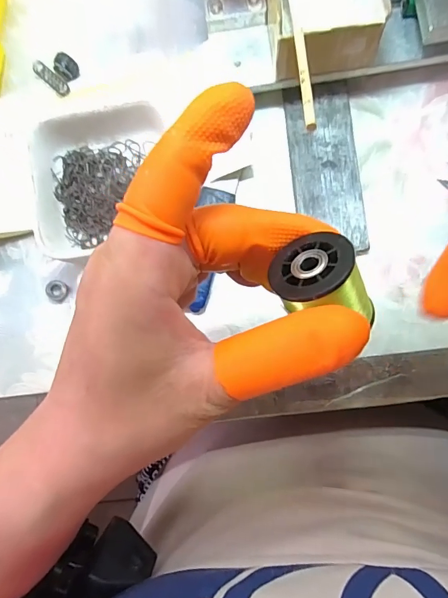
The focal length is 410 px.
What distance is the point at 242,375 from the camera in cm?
12.0

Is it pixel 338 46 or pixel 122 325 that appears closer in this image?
pixel 122 325

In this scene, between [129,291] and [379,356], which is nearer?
[129,291]

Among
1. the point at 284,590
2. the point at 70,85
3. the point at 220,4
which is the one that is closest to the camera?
the point at 284,590

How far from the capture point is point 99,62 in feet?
0.882

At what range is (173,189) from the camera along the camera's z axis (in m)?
0.113

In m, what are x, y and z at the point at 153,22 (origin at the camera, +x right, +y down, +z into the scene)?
(-0.044, -0.173, 0.270)

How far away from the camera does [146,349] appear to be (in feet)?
0.383

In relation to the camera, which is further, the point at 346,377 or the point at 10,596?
the point at 346,377

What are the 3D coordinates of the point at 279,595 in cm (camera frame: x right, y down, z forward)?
(2.1, 11.5, 15.1)

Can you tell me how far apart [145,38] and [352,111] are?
0.453 ft

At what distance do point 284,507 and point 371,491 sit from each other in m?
0.049

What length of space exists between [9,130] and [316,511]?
11.10 inches

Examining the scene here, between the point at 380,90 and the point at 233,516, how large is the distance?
26.2 centimetres

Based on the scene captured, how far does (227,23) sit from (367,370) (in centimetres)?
20.6

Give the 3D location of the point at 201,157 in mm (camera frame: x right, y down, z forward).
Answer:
(-6, -39, 116)

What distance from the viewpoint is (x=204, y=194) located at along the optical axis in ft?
0.793

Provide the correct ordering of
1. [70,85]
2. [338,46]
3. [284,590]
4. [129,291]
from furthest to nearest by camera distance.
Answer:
[70,85]
[338,46]
[284,590]
[129,291]

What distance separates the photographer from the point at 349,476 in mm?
226

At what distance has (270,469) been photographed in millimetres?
238

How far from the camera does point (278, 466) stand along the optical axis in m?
0.237

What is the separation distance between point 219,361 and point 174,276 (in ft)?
0.092

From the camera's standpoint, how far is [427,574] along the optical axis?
15.4 cm
